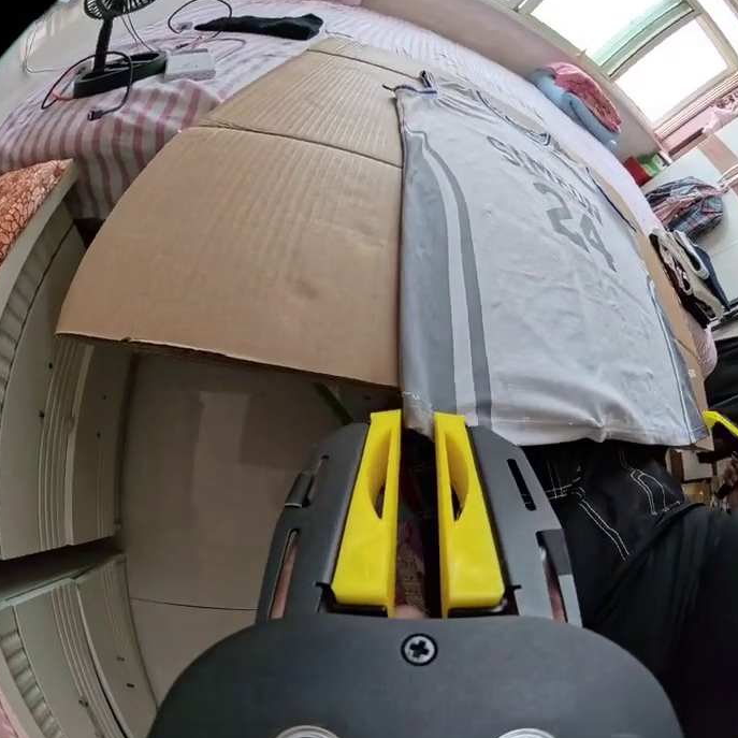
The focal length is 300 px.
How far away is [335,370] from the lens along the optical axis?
0.17 m

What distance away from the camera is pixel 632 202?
878 mm

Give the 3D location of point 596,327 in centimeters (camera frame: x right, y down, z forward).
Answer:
(26.7, -6.0, 29.6)

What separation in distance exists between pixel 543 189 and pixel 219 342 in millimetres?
511

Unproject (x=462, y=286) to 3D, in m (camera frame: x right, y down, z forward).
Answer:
(0.074, -0.069, 0.235)

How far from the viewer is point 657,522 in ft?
0.58

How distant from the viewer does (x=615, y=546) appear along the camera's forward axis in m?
0.18

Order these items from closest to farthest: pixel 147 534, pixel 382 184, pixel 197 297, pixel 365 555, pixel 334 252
pixel 365 555, pixel 197 297, pixel 334 252, pixel 382 184, pixel 147 534

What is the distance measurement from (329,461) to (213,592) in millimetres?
780

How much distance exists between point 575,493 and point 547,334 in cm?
16.0

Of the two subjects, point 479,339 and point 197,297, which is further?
point 479,339

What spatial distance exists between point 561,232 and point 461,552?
44.8 centimetres

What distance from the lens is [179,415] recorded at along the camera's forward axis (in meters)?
0.71

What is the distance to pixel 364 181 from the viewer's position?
0.25 meters

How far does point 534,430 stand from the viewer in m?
0.21

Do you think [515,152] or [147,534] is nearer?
[515,152]

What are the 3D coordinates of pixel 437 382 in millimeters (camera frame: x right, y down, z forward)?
(45, 8, 193)

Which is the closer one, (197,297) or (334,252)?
(197,297)

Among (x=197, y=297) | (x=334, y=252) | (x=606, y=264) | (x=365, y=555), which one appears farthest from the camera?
(x=606, y=264)

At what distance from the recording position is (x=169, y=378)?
738mm

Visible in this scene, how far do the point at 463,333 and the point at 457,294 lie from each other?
0.113 feet

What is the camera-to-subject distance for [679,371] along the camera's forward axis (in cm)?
37.9

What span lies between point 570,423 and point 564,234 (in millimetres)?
290
